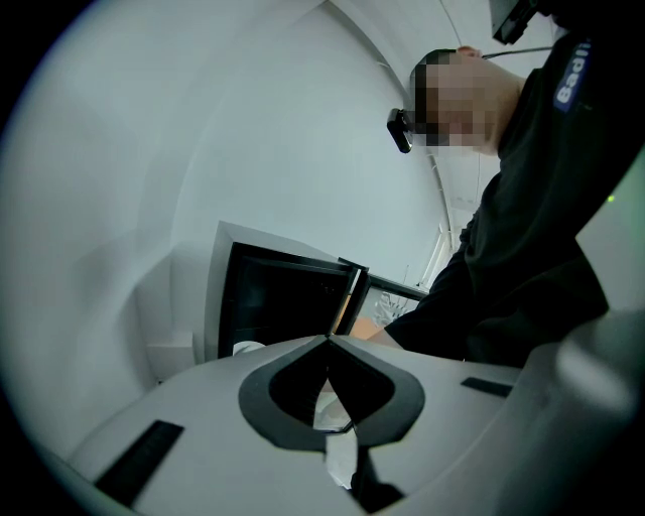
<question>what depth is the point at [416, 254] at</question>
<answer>About 240 cm.</answer>
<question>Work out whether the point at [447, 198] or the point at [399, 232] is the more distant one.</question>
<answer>The point at [447, 198].</answer>
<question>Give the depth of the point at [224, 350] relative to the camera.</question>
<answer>About 26 cm.</answer>
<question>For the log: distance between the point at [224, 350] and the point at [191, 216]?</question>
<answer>About 56 cm.</answer>
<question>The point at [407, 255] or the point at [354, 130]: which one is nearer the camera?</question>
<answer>The point at [354, 130].</answer>
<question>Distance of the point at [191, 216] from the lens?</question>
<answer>About 50 cm.</answer>
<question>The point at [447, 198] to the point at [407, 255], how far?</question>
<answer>About 188 cm.</answer>
